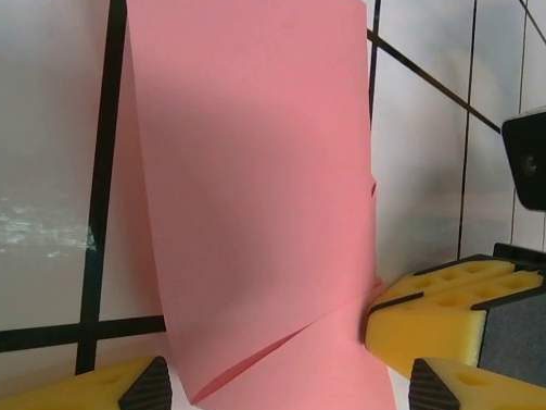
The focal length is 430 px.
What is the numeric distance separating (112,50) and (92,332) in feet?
0.194

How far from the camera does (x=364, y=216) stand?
0.157 m

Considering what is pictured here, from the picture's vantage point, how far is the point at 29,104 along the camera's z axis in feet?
0.265

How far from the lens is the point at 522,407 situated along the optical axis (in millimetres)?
68

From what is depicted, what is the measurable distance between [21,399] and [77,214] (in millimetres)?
35

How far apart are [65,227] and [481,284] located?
139mm

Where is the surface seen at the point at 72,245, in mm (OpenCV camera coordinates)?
(-40, 8, 86)

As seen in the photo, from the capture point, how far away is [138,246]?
97 mm

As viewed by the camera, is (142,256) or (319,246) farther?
(319,246)

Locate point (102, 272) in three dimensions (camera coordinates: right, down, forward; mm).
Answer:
(-36, 14, 91)

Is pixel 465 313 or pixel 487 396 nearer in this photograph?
pixel 487 396

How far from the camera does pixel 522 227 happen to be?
325 mm

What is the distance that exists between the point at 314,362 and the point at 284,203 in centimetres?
5.4

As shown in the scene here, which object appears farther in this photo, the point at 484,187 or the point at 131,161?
the point at 484,187

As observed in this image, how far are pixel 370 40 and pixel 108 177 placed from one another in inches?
4.56

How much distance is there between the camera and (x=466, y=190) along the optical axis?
0.778 feet

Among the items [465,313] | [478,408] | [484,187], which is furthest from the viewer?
[484,187]

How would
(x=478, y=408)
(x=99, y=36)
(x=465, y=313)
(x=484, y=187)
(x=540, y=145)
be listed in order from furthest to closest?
1. (x=484, y=187)
2. (x=540, y=145)
3. (x=465, y=313)
4. (x=99, y=36)
5. (x=478, y=408)

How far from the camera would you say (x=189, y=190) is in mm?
106

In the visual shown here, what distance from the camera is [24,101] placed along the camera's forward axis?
80mm

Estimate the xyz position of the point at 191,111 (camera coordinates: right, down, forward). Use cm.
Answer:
(-2.0, -2.3, 10.6)

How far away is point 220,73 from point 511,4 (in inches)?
10.56

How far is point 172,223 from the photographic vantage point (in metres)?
0.103
